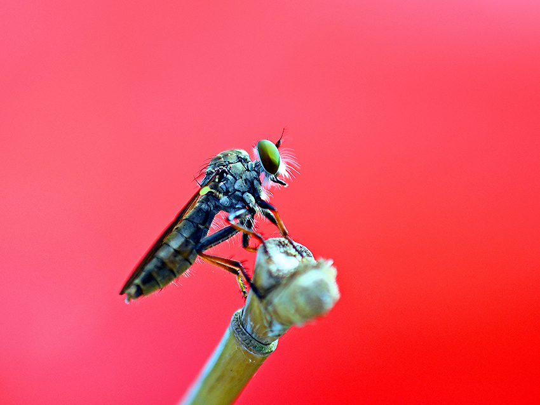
the robber fly depth value = 1.9 inches
distance camera to the point at 183,248 = 1.9 inches
the point at 264,266 depth estimate = 1.1 inches
camera range to the point at 143,281 = 1.8 inches
depth of the point at 263,176 = 2.0 inches
